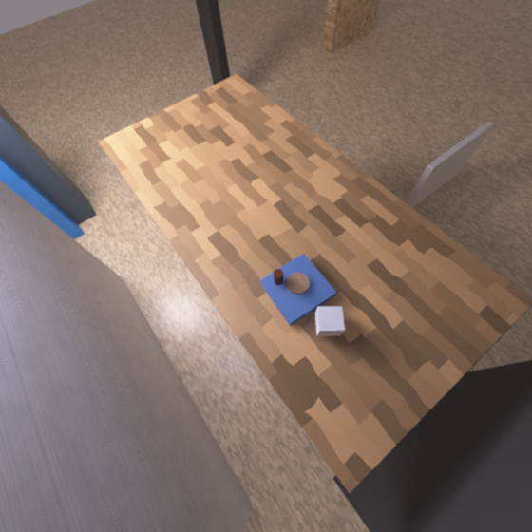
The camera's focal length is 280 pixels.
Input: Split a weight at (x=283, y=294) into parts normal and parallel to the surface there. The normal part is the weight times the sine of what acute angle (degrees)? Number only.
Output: 89
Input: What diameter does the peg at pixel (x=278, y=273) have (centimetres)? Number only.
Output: 2.3
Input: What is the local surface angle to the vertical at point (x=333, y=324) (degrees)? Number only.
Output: 90
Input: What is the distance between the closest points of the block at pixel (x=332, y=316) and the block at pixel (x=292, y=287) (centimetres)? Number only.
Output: 0.8
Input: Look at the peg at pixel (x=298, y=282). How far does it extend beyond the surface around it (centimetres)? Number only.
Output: 0.9
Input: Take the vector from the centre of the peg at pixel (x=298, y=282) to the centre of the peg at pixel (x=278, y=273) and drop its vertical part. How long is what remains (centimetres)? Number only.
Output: 4.8
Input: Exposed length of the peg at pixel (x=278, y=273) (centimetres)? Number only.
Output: 4.5
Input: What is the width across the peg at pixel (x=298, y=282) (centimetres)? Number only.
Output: 5.5
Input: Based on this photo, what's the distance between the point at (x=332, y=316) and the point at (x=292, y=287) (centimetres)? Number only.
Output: 11.8
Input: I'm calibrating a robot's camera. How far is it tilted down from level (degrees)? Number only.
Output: 63
